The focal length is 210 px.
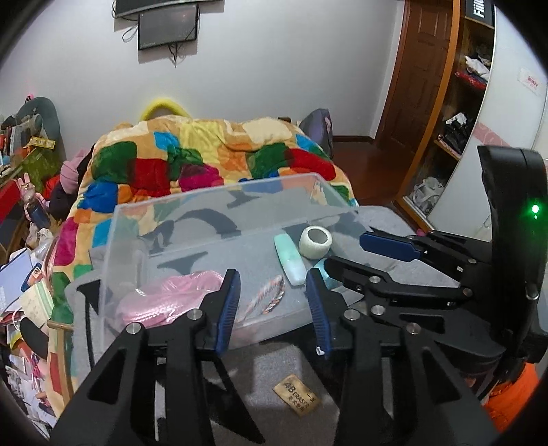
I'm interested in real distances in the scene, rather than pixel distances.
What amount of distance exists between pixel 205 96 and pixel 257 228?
146.3cm

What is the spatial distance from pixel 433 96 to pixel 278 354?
2205mm

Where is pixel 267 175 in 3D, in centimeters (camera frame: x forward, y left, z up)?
(65.5, 2.1, 14.6)

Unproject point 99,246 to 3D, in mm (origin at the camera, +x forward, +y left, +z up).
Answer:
(341, 383, -54)

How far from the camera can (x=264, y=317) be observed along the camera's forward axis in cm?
12.9

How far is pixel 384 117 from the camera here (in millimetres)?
1909

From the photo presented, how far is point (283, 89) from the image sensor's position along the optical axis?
1.485m

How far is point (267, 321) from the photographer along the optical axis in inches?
5.05

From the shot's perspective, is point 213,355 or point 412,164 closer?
point 213,355

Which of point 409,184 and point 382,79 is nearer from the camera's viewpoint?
point 409,184

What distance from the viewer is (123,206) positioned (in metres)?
0.190

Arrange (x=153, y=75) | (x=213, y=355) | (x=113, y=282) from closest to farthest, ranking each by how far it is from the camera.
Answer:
(x=213, y=355), (x=113, y=282), (x=153, y=75)

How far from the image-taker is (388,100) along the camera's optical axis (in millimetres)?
1766

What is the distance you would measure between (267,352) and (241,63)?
166.5cm

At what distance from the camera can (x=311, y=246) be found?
243 mm

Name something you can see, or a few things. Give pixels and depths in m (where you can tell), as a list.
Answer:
- braided bracelet (269, 297)
- mint tube (289, 262): 0.233 m
- clear plastic box (116, 247)
- white tape roll (315, 242): 0.262 m
- brown eraser (296, 400): 0.131 m

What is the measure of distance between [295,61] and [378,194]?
1.268 meters

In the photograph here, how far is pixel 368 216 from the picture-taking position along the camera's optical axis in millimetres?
332
